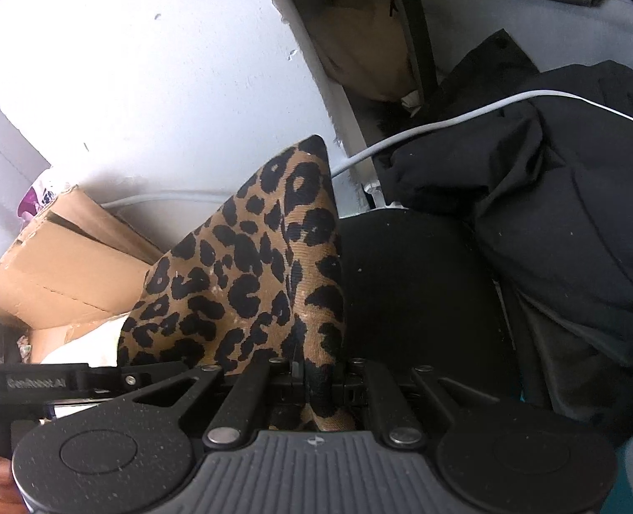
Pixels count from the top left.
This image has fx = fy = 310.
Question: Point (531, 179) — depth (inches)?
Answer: 6.9 in

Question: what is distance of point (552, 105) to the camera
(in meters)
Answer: 0.209 m

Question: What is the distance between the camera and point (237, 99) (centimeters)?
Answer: 16.3 cm

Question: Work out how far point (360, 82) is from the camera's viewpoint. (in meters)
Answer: 0.447 m

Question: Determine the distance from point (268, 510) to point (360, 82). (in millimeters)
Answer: 531 mm

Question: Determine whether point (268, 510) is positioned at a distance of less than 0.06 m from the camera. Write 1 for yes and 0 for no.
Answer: 1

